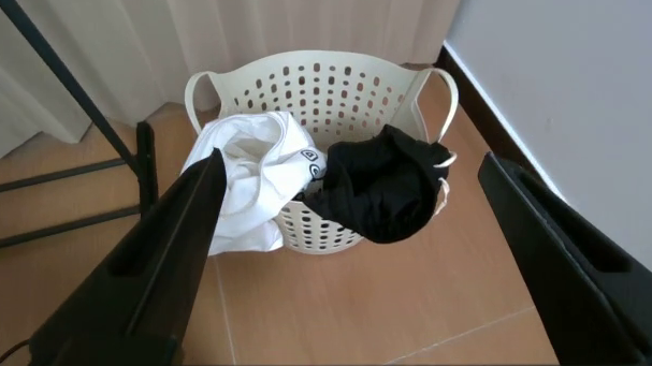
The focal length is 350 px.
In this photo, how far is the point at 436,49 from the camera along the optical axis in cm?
112.5

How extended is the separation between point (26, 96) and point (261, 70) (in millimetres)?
571

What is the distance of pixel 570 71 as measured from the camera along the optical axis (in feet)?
2.438

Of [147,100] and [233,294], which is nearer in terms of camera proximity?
[233,294]

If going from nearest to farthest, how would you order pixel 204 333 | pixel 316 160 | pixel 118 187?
pixel 316 160
pixel 204 333
pixel 118 187

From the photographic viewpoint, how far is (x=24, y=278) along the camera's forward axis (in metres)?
0.798

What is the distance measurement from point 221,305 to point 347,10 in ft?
2.665

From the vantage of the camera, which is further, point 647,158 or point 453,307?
point 453,307

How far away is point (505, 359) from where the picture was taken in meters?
0.746

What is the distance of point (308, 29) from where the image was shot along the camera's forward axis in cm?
94.9

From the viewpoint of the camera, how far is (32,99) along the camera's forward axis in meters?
0.823

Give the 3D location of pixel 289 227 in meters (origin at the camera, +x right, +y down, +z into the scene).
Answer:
(-0.067, 0.082, 0.658)

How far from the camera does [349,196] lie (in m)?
0.535

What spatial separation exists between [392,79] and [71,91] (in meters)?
0.611

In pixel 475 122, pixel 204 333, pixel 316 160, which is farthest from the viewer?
pixel 475 122

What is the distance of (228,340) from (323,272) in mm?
254

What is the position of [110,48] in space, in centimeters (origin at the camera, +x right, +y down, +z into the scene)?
(-50.5, -31.5, 81.5)

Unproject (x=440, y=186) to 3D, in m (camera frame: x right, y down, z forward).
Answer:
(0.179, 0.005, 0.541)

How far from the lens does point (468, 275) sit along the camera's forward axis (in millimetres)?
836

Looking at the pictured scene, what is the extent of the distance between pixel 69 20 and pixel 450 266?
0.998 m

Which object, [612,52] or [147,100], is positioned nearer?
[612,52]

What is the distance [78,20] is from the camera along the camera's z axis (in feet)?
2.385

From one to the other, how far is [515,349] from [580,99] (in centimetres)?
56.3
